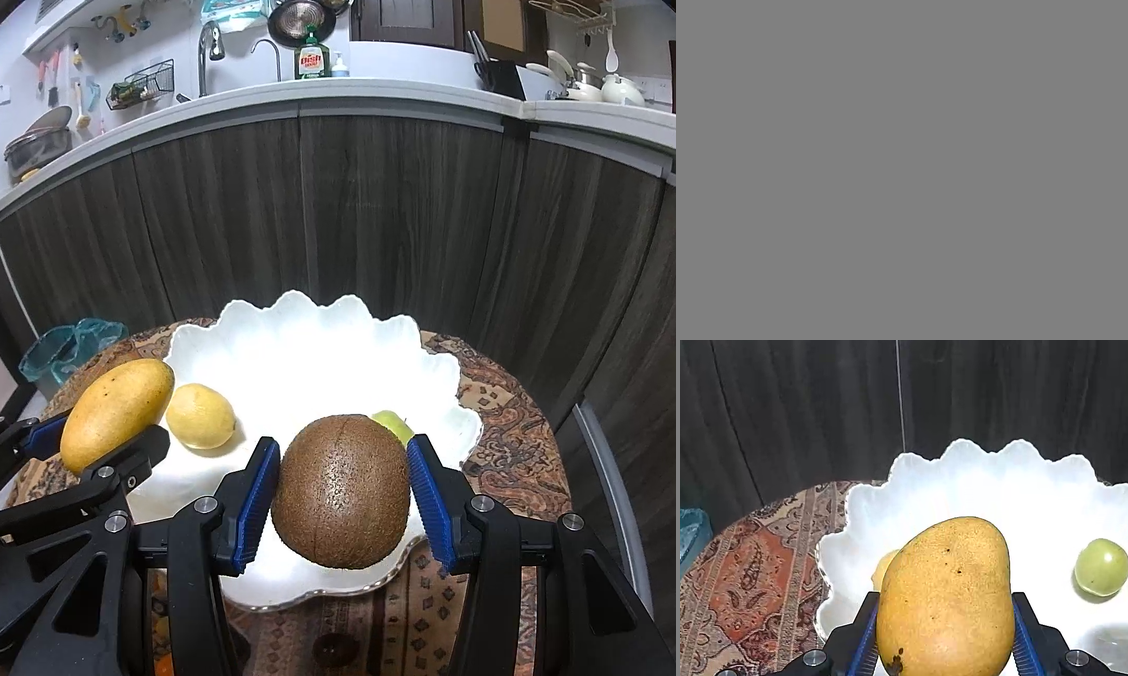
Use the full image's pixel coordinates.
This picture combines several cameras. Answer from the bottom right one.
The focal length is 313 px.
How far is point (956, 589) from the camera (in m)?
0.094
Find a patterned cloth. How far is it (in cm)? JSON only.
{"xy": [757, 561], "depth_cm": 28.0}
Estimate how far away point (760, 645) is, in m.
0.213
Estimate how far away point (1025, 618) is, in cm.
9.7
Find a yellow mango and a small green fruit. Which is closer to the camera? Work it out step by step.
Yellow mango: at (947, 612), depth ≈ 8.8 cm
Small green fruit: at (1102, 567), depth ≈ 22.0 cm
Depths: 8.8 < 22.0
Answer: yellow mango
